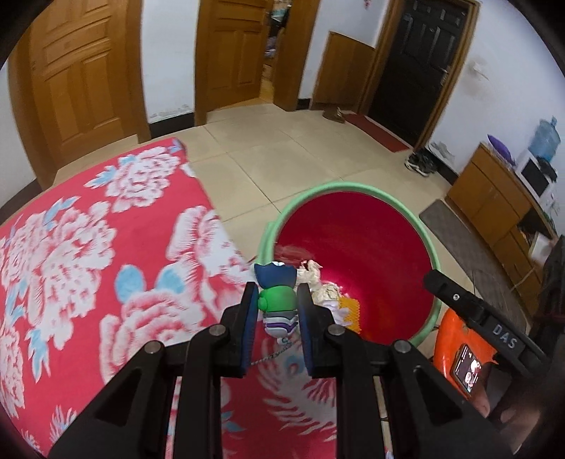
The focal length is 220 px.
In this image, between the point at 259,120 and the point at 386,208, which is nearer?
the point at 386,208

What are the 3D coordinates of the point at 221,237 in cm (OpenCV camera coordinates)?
(-5.6, 0.4, 20.3)

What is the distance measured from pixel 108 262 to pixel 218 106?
192.8cm

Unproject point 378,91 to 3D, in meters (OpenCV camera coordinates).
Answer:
(1.153, -1.672, 1.953)

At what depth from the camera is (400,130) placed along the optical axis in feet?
6.452

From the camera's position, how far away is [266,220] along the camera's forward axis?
95.9 centimetres

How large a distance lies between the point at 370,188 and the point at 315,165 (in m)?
1.058

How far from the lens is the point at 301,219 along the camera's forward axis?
0.318 meters

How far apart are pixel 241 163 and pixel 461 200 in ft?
5.295

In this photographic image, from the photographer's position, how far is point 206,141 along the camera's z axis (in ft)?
4.273

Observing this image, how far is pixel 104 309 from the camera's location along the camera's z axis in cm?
13.6

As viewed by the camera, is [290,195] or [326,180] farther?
[326,180]

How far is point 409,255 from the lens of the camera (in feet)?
0.984

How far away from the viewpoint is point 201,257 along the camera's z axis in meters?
0.188

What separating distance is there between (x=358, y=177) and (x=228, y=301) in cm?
132.1

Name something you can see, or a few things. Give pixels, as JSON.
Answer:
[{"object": "dark door", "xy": [420, 67]}]

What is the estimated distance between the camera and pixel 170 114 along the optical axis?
1.222 meters

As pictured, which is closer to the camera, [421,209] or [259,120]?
[421,209]
